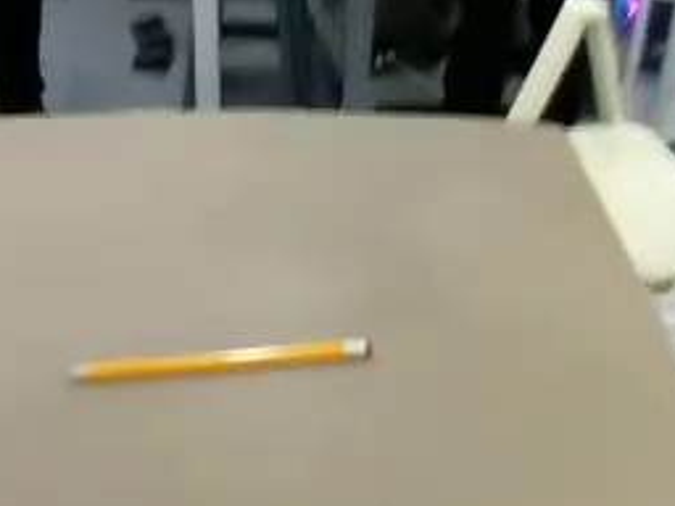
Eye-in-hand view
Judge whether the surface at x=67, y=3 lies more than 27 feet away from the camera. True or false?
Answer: false
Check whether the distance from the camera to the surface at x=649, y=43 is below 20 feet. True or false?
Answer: true
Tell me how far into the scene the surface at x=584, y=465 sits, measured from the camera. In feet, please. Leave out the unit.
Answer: 1.7
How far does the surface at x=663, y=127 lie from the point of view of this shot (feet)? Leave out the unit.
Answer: 9.1
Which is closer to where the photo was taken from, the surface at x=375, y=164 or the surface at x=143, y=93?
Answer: surface at x=375, y=164
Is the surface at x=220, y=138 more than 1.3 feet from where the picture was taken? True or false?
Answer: true
